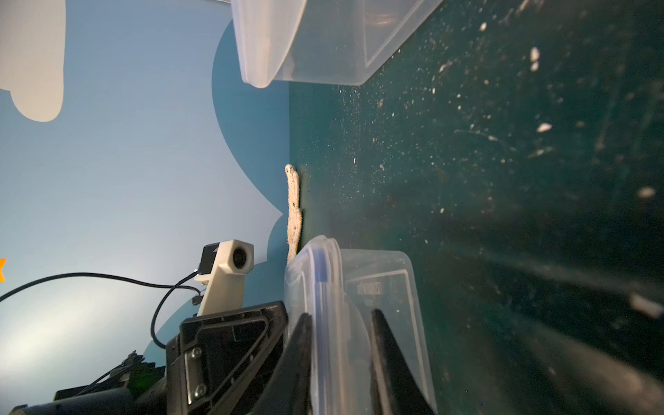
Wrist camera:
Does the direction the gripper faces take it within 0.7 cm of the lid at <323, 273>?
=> No.
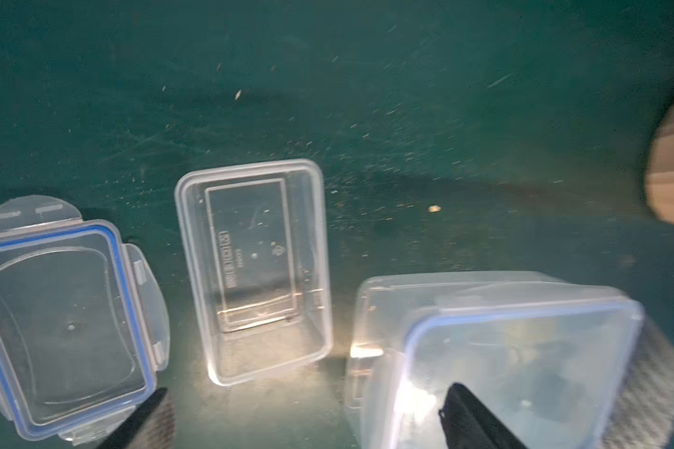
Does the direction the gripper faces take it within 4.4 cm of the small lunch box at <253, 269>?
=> No.
